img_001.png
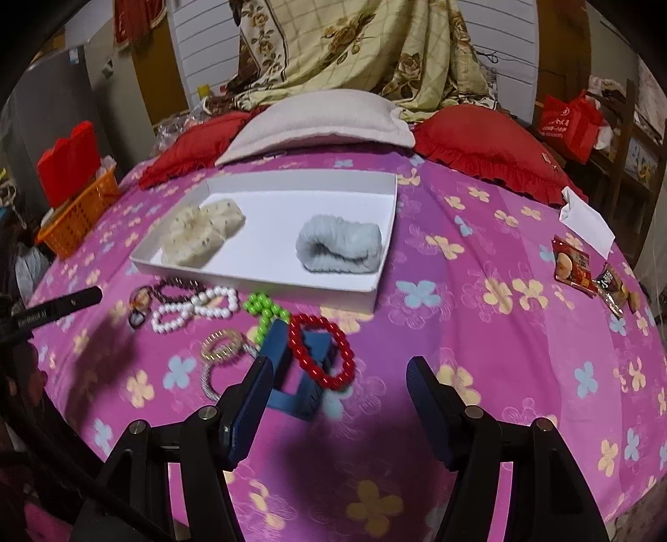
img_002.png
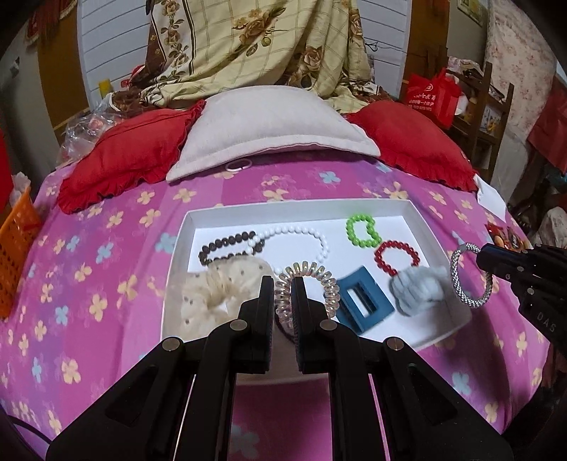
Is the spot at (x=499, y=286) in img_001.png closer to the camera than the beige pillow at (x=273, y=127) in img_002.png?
yes
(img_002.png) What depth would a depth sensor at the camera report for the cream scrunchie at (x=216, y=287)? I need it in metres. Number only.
0.202
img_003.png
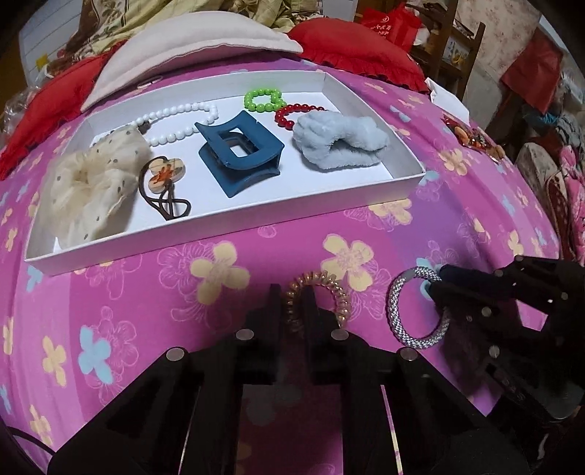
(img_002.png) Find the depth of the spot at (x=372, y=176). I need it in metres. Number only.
0.395
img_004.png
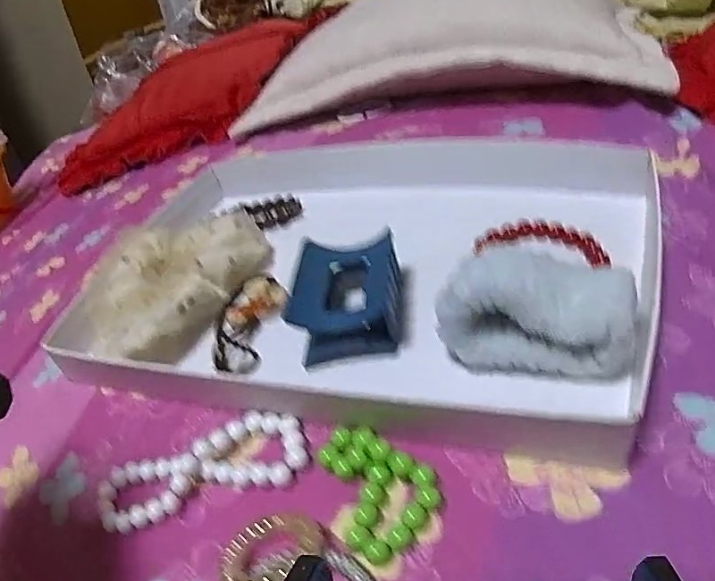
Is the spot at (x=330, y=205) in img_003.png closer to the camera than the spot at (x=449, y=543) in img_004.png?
yes
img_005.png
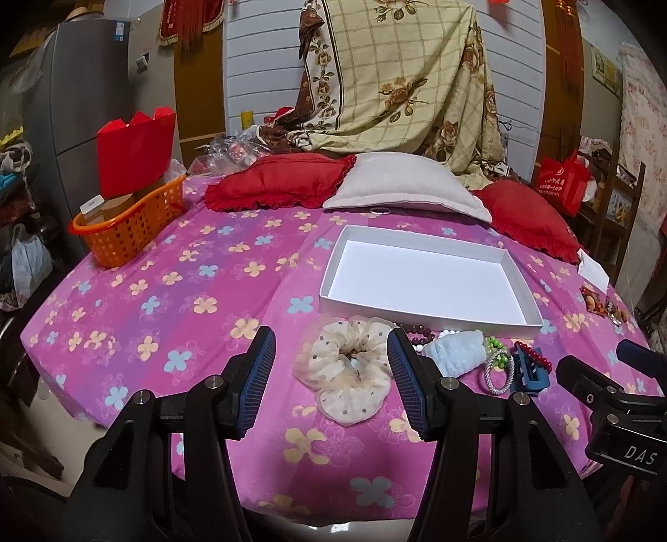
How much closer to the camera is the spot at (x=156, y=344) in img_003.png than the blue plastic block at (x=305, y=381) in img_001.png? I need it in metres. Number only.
0.058
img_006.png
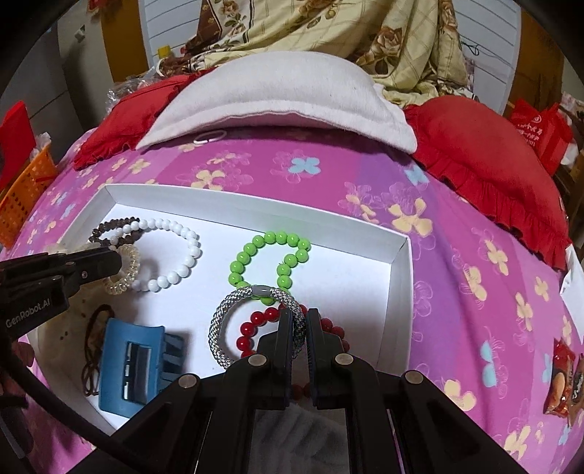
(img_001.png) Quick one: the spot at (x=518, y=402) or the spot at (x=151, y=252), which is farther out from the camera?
spot at (x=151, y=252)
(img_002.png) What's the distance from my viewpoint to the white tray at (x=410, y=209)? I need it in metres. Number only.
0.298
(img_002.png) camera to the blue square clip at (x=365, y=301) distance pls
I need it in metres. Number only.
0.217
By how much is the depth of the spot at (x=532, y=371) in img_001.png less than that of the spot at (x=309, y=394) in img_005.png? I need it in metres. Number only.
0.086
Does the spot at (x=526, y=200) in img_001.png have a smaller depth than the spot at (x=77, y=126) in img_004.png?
yes
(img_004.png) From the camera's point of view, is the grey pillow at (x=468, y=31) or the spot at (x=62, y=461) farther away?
grey pillow at (x=468, y=31)
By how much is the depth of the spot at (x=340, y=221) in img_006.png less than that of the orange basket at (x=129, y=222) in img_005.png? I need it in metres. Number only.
0.247
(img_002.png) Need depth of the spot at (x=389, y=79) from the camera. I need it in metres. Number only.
0.934
